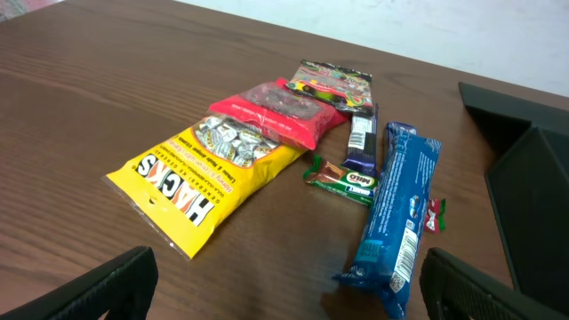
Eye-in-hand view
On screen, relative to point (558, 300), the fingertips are higher.
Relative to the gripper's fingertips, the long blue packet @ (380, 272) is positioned 6.5 centimetres right, 8.6 centimetres down and 7.4 centimetres forward.
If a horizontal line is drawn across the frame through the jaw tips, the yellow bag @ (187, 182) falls above it.
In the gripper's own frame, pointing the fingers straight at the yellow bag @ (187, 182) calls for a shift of 8.5 centimetres left and 5.4 centimetres down.
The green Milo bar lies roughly 19.6 centimetres from the fingertips.
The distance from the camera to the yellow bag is 24.7 centimetres.
